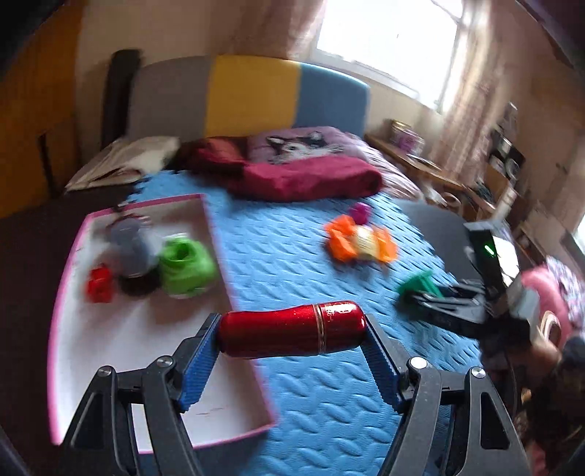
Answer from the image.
what depth is the blue foam mat at (329, 249) at
Answer in cm. 31.3
closer to camera: the surface at (342, 419) or the surface at (277, 285)? surface at (342, 419)
I'd like the distance from the camera to the small red block at (98, 284). Answer in cm. 17.1
What is the distance between the camera and the surface at (370, 249)? Answer in cm. 28.8
I want the depth gap: how far behind the surface at (306, 196) is the surface at (295, 118)? Answer in cm. 45.7
how about the surface at (430, 389), is it farther than 4 cm from the camera yes
